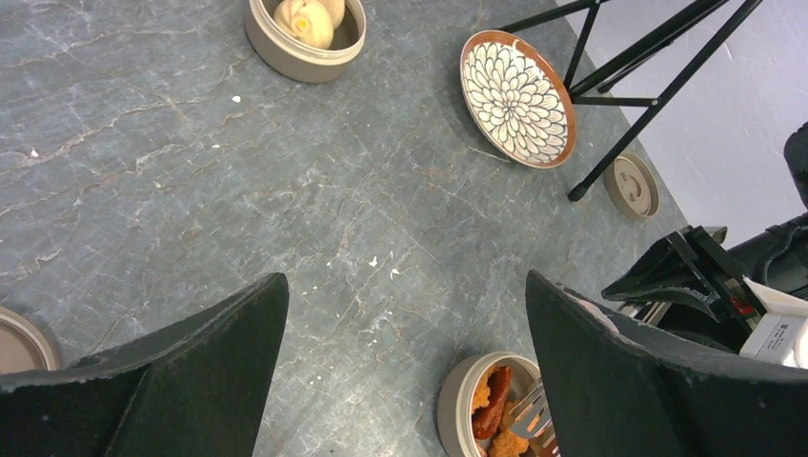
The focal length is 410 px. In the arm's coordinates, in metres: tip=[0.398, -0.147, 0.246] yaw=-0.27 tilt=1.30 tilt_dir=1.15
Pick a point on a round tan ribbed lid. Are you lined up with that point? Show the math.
Round tan ribbed lid: pixel (26, 349)
Going straight down, the gripper lands at: (281, 345)
Gap right in the image ≈ -0.160 m
Gap up in the image ≈ -0.010 m
Image right, in the arm's axes = (cos(yaw), sin(yaw)) = (cos(-0.27), sin(-0.27)) = (0.964, -0.267)
Image up, in the arm's axes = (-sin(yaw), cos(yaw)) = (0.267, 0.964)
Move = gap right × image right + gap up × image up = -0.160 × (0.964, -0.267) + (-0.010) × (0.267, 0.964) = (-0.157, 0.033) m
Target = tip + move = (0.398, -0.147) + (-0.157, 0.033) = (0.241, -0.114) m
Length of the move = √((-0.157)² + 0.033²) = 0.160 m
Lined up (within 0.02 m)? 0.160 ≥ 0.02, so no
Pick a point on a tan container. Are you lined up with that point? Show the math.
Tan container: pixel (310, 64)
Going straight down, the gripper lands at: (281, 345)
Gap right in the image ≈ -0.008 m (measured parallel to the ground, though from here the point appears right of the landing spot)
Gap up in the image ≈ 0.258 m
Image right, in the arm's axes = (cos(yaw), sin(yaw)) = (cos(-0.27), sin(-0.27)) = (0.964, -0.267)
Image up, in the arm's axes = (-sin(yaw), cos(yaw)) = (0.267, 0.964)
Move = gap right × image right + gap up × image up = -0.008 × (0.964, -0.267) + 0.258 × (0.267, 0.964) = (0.061, 0.251) m
Target = tip + move = (0.398, -0.147) + (0.061, 0.251) = (0.459, 0.104) m
Length of the move = √(0.061² + 0.251²) = 0.258 m
Lined up (within 0.02 m)? 0.258 ≥ 0.02, so no
